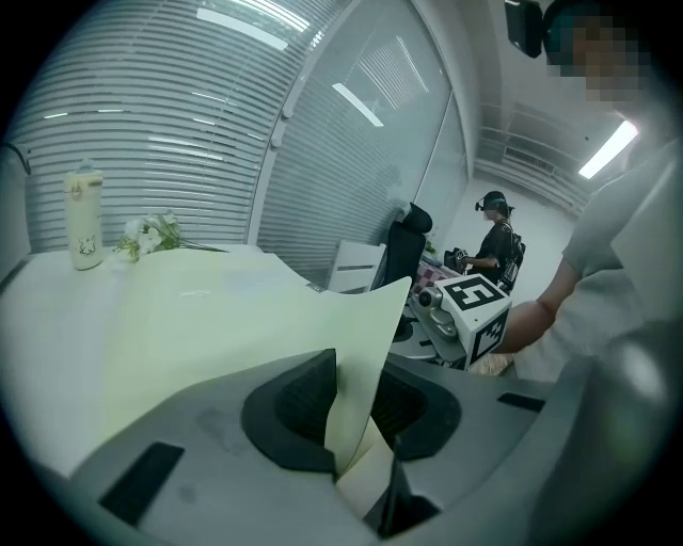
The scene depth at the spot at pixel x=344, y=205 is 72.2 cm.
The spot at pixel x=441, y=293 appears at a camera distance of 16.9 cm.
Between the spot at pixel x=369, y=251 and the spot at pixel x=434, y=146, the one that comes first in depth is the spot at pixel x=369, y=251.
The depth of the spot at pixel x=451, y=181 exceeds that of the spot at pixel x=296, y=190 by 119.8 cm.
Along the camera's viewing axis, the spot at pixel x=409, y=310 is 19.5 cm out.
The distance separating the spot at pixel x=434, y=146 and the spot at pixel x=441, y=293 is roughly 149.1 cm.
The distance separating the spot at pixel x=344, y=205 and the spot at pixel x=369, y=251 is roughly 25.0 cm.
